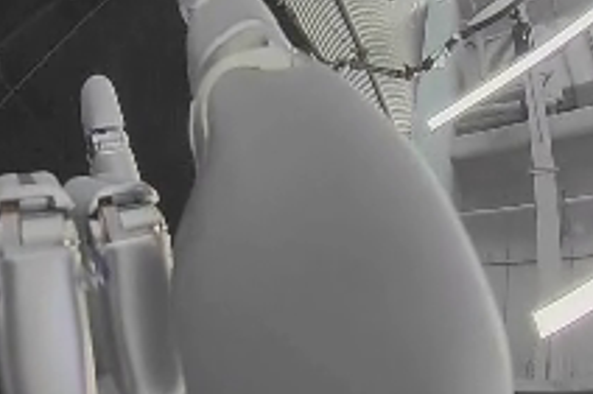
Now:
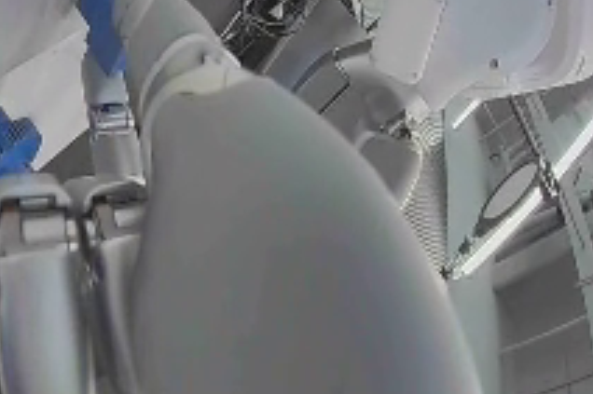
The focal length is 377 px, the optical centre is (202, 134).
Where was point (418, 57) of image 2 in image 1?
out of view
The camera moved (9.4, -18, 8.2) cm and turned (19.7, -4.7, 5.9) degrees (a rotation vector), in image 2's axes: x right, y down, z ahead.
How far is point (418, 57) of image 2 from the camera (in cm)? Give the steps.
Same point in image 1: out of view, so can't triangulate
Depth ≈ 17.8 cm
